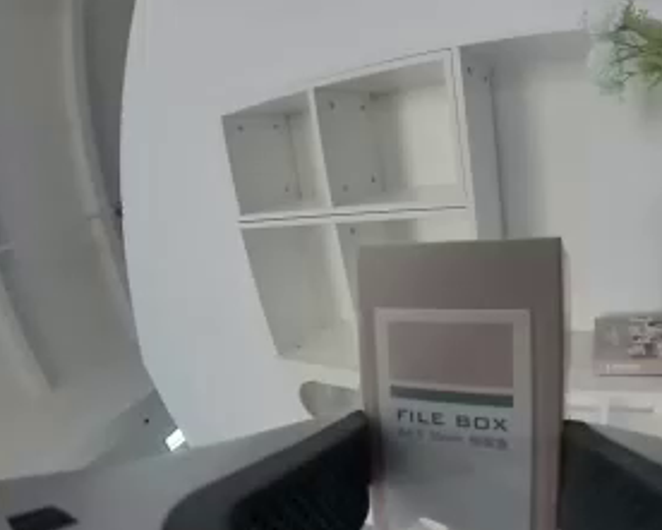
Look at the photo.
Input: please estimate depth for the spot at column 420, row 382
Report lengths in centimeters.
Output: roughly 9.5 cm
Input: If I drew a straight line from the box near column 461, row 461 to the spot at column 387, row 344, how long would it be? Report lengths in centimeters.
Output: roughly 3.9 cm
Input: Give the depth of the spot at column 598, row 173 relative to the camera. Report lengths in centimeters.
Output: roughly 65.4 cm
Input: From where this photo was taken, how far away is the magazine near column 656, row 344? Report lengths in centimeters.
Output: roughly 58.0 cm
Input: Judging by depth only, is the spot at column 430, row 142 nearer to the viewer than the spot at column 387, row 344?
Output: no
